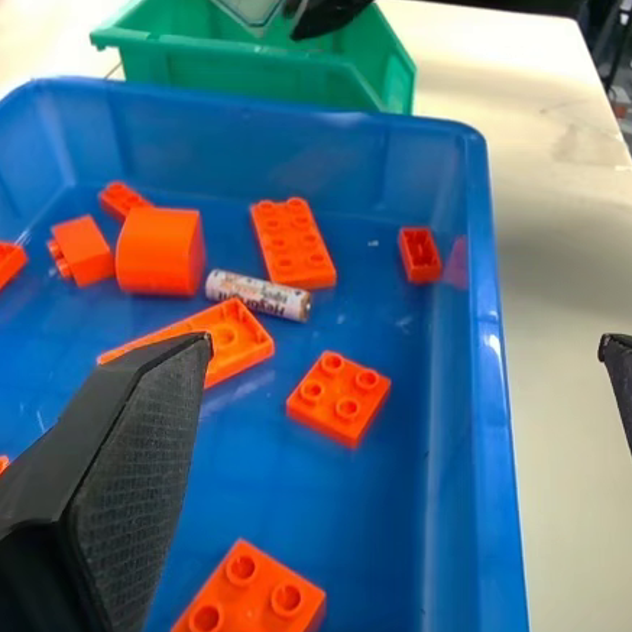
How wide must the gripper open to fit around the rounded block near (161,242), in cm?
roughly 3.5 cm
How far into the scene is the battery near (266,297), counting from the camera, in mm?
roughly 240 mm
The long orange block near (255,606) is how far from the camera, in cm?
roughly 14.9 cm
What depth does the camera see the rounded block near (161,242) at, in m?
roughly 0.233 m
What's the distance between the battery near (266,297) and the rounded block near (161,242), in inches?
roughly 1.9 in
